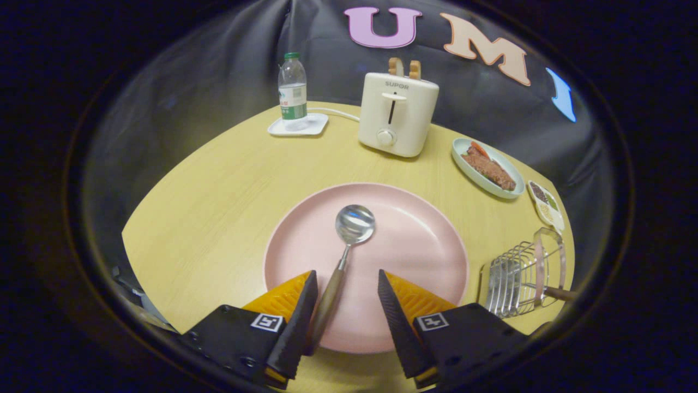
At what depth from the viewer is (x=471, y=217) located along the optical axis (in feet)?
0.775

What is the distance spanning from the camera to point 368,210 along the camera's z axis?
8.39 inches

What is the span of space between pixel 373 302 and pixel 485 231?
20.8 centimetres

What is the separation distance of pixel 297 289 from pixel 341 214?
112mm

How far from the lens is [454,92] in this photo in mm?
409

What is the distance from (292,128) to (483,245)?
0.465 m

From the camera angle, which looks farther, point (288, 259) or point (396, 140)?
point (396, 140)

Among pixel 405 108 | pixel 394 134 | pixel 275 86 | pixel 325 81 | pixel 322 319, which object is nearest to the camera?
pixel 322 319

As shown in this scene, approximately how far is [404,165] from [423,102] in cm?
13.6

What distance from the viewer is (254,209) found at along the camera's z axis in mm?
226

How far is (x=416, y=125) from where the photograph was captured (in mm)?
255

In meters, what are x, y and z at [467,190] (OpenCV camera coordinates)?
(0.208, -0.026, 0.275)

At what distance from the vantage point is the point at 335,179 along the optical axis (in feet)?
0.891

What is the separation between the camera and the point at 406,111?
0.238m

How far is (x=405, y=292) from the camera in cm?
10.4

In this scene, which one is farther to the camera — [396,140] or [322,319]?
[396,140]

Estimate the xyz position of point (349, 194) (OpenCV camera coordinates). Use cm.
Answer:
(-0.5, -1.3, 22.5)
